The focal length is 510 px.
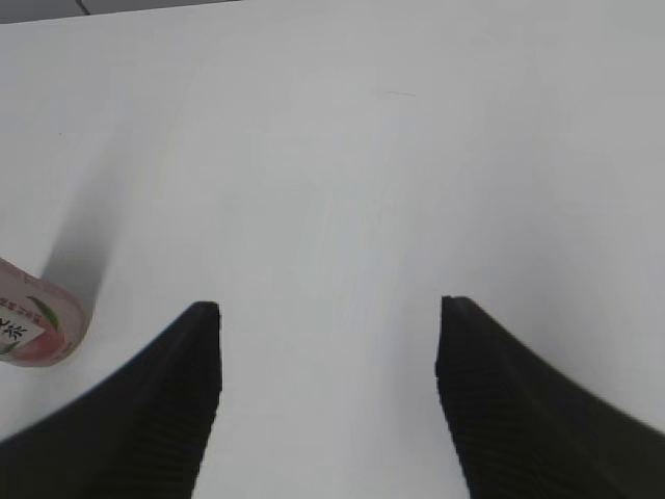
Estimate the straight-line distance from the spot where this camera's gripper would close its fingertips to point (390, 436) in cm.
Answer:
22.5

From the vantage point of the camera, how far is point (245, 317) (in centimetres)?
37.5

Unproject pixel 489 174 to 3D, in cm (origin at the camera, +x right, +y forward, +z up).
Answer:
(11.6, 38.4, 4.3)

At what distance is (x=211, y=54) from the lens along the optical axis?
1.672ft

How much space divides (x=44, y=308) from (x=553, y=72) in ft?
1.377

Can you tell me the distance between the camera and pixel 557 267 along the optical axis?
0.342m

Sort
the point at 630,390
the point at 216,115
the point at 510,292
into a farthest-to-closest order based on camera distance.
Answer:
1. the point at 216,115
2. the point at 510,292
3. the point at 630,390

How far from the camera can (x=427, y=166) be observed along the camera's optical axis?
1.309ft

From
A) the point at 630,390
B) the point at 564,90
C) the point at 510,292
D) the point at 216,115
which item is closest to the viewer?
the point at 630,390

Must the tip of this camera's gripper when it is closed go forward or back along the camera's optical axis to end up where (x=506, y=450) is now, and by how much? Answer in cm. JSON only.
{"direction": "back", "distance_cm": 4.0}

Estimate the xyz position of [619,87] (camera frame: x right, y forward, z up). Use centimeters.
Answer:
(21.7, 39.2, 10.9)

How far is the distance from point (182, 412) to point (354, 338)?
0.867 feet

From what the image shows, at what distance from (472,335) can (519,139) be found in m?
0.328

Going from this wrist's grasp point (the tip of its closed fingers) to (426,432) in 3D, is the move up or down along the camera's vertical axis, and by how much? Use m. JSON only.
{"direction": "down", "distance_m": 0.099}

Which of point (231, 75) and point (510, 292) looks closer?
point (510, 292)

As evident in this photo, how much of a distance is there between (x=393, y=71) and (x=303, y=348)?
0.829ft

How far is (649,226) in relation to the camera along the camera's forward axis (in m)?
0.340

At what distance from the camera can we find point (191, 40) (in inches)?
20.70

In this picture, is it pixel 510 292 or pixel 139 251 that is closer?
pixel 510 292

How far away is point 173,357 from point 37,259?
16.40 inches

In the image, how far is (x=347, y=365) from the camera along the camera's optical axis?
1.128 feet

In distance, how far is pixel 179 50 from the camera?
1.713 feet

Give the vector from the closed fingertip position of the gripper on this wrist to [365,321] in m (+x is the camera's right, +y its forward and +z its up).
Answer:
(0.022, 0.234, -0.038)

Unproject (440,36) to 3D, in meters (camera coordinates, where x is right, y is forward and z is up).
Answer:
(0.093, 0.456, 0.172)

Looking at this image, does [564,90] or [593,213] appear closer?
[593,213]

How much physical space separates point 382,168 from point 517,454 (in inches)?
13.44

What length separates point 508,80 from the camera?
0.419m
